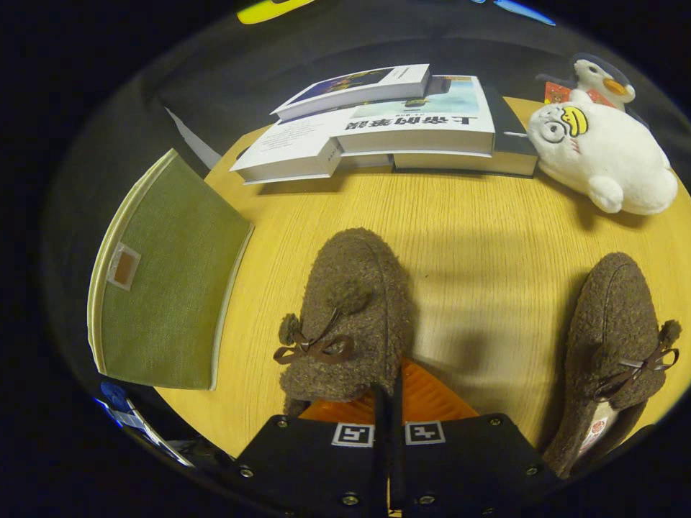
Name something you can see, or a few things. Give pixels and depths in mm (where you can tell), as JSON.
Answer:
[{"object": "light wooden table", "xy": [491, 244], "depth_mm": 177}, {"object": "smaller penguin plush", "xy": [602, 78]}, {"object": "green fabric storage box", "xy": [163, 288]}, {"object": "white plush toy", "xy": [602, 155]}]

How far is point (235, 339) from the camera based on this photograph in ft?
0.802

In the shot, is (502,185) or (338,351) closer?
(338,351)

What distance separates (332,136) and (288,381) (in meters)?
0.250

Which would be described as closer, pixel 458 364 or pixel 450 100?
pixel 458 364

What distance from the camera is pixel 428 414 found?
7.3 cm

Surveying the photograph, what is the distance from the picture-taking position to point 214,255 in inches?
9.92

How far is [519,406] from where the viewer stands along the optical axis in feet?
0.356

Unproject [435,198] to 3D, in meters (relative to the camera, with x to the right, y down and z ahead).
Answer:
(0.089, -0.072, 0.220)

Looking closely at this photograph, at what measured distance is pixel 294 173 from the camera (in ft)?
0.836

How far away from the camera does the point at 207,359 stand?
231 mm

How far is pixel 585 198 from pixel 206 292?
0.447m

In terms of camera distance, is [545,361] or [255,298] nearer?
[545,361]

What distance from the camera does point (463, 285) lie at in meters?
0.173

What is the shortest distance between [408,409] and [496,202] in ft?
0.708

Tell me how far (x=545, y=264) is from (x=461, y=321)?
0.314 ft

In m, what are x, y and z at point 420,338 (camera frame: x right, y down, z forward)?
(0.057, 0.072, 0.169)

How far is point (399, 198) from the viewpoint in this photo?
0.778 feet
